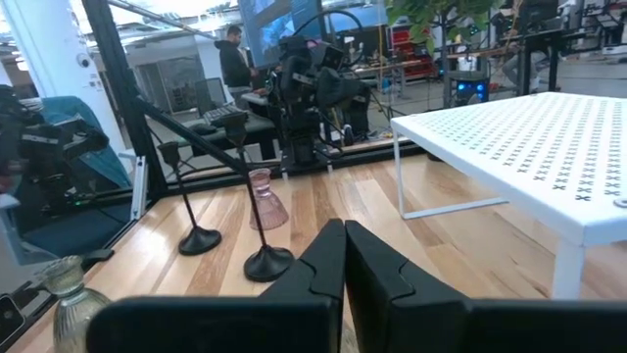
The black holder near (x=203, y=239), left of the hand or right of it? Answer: left
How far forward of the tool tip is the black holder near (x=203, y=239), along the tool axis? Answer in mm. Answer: 344 mm
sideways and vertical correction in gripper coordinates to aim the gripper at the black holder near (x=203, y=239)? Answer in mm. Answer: left by 188 mm; down by 212 mm
